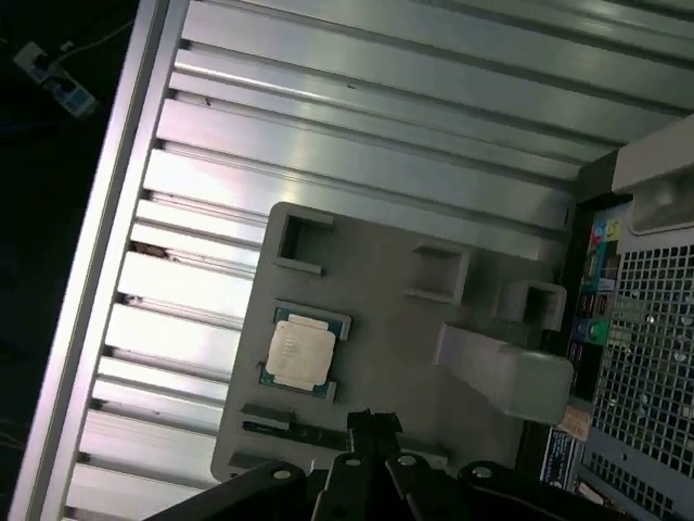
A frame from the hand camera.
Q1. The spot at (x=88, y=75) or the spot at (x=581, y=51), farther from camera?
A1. The spot at (x=88, y=75) is farther.

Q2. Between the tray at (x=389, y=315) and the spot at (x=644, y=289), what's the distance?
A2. 15.9 cm or so.

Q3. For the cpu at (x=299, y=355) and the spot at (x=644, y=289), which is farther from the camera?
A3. It would be the cpu at (x=299, y=355).

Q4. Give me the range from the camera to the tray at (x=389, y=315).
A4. 31.4 cm from the camera.

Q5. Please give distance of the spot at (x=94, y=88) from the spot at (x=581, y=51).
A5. Somewhere around 120.8 cm.

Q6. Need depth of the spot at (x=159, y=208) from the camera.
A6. The depth is 32.0 cm.

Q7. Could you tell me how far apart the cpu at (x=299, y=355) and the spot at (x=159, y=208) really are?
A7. 15.2 cm

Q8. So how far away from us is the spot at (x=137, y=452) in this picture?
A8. 31.3 cm, roughly.

